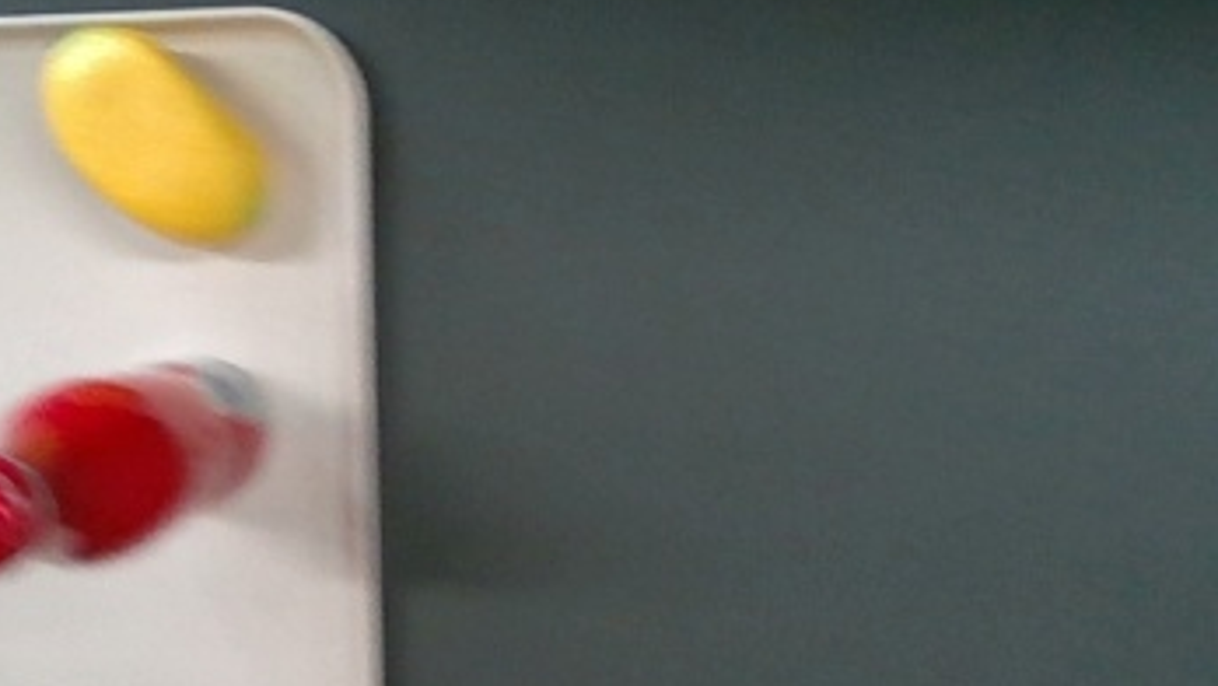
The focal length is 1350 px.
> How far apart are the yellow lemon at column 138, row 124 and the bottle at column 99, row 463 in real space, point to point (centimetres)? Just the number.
13.5
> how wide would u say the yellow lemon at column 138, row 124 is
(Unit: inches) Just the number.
1.8
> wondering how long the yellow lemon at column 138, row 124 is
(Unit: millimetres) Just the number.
81
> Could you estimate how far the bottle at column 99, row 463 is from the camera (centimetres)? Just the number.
33.2
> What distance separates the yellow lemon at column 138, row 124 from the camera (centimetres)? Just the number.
41.7
